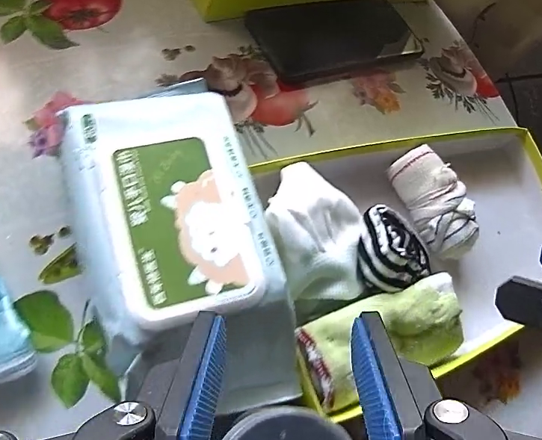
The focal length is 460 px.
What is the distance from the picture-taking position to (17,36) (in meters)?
0.286

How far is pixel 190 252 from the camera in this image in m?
0.202

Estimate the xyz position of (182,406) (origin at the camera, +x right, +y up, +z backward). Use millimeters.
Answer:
(-18, -37, -84)

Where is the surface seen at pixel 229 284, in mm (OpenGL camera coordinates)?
(-19, -29, -202)

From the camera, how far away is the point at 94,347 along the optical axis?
0.769 ft

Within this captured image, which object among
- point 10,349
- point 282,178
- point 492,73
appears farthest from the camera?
point 492,73

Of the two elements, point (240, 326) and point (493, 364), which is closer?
point (240, 326)

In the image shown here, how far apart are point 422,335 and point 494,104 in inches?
10.94

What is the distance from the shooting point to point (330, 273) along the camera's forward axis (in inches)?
9.90

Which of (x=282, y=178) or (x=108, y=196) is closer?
(x=108, y=196)

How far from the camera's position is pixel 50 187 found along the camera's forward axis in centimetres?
25.7

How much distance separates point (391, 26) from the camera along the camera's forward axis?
1.305 feet

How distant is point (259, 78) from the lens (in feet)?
1.107

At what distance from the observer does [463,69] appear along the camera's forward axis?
0.426 m

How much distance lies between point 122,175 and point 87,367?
0.108 m

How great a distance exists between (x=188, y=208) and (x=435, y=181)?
0.171 meters

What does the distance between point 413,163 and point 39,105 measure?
25.5 centimetres

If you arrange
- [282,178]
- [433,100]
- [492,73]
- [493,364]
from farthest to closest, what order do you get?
[492,73] > [433,100] > [493,364] > [282,178]

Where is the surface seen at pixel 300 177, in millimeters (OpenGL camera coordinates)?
(17, 24, -261)

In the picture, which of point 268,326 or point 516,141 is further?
point 516,141

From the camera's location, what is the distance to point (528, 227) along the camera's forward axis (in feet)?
1.202

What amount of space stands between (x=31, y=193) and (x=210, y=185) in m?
0.121

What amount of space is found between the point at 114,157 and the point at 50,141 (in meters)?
0.089
